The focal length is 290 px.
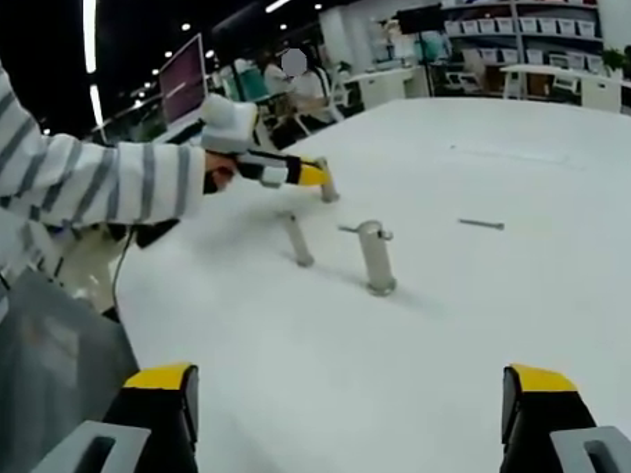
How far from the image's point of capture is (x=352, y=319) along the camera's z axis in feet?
0.770

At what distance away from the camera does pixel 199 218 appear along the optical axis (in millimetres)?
548

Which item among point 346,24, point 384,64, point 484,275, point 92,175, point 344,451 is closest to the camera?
point 344,451

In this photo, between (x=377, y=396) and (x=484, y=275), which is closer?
(x=377, y=396)

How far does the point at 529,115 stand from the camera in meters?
0.586

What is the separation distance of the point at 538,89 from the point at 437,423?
4.964 metres

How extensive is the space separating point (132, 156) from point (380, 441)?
0.387m

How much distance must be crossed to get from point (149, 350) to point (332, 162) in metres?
0.475

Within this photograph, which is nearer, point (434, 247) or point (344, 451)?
point (344, 451)

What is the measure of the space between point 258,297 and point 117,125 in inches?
226.75

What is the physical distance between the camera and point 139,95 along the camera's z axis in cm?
430.1

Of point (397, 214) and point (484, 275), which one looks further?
point (397, 214)

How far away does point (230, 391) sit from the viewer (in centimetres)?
20.4

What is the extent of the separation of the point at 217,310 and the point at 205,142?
20.7 cm

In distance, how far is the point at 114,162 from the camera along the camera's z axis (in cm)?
29.3

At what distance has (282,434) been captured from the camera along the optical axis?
163 mm

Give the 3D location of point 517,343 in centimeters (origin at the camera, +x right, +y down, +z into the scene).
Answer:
(14.0, 7.5, 16.1)

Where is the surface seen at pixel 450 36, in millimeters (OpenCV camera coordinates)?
(2184, -3418, 3756)

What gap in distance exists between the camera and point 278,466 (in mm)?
143

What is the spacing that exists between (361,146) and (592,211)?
49.3 cm

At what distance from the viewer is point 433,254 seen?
27.1 cm

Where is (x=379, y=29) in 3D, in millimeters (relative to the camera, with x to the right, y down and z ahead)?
(1106, -3909, 4461)

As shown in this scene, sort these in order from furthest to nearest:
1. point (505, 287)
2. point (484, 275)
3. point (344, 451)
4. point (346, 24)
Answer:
1. point (346, 24)
2. point (484, 275)
3. point (505, 287)
4. point (344, 451)
